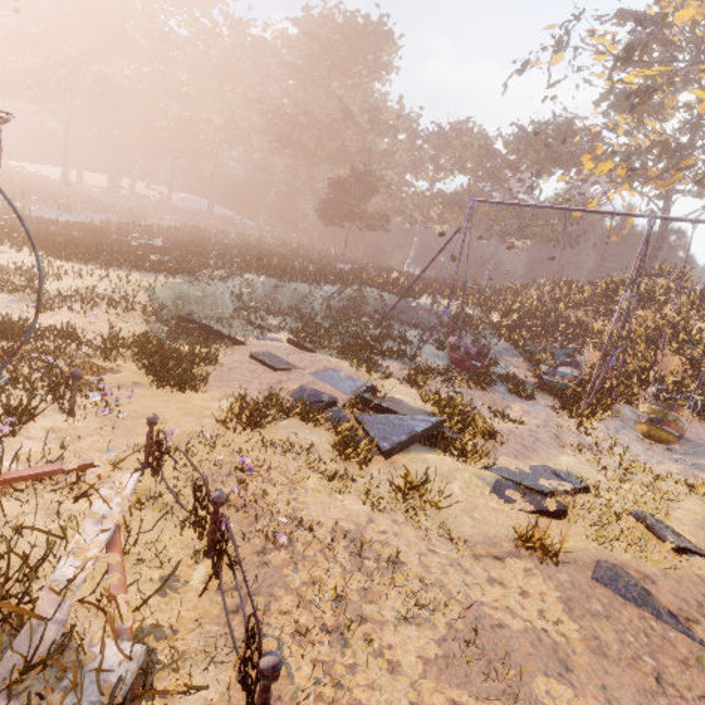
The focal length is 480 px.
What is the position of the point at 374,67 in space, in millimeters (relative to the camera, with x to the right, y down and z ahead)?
(2504, -32378, 51200)

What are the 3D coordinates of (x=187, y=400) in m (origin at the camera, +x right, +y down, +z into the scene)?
(-3.18, 0.87, 9.07)

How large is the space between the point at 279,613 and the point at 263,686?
1303mm

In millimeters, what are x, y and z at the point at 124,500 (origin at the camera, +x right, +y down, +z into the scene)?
(-2225, 1408, 4679)

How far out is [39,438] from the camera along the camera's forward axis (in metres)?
6.75

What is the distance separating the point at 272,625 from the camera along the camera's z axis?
4.63 metres

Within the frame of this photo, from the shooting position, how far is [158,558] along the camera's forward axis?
4.89m

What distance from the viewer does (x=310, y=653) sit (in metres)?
4.44

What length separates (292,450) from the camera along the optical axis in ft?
26.0

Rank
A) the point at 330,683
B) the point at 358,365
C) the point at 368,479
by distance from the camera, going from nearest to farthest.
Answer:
the point at 330,683 < the point at 368,479 < the point at 358,365

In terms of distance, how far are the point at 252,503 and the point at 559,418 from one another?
10.7m

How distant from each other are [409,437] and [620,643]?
14.2 feet

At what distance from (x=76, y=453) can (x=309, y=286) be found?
1741cm

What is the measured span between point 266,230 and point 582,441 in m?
71.8

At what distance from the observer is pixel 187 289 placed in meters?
17.0

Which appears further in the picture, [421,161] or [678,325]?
[421,161]

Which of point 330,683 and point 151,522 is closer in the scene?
point 330,683

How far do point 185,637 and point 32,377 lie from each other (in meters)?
6.39

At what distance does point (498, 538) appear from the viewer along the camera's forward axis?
24.7ft

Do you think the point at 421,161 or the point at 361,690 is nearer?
the point at 361,690

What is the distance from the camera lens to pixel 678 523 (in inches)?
366

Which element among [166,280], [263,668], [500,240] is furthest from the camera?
[500,240]

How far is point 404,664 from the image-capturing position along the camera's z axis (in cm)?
459
